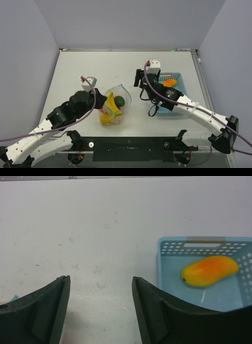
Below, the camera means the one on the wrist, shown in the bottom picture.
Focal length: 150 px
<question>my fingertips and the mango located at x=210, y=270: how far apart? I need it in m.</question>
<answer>0.305</answer>
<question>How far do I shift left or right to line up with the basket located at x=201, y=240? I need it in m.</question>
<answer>right by 0.221</answer>
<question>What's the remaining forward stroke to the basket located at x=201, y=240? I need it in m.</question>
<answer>0.166</answer>
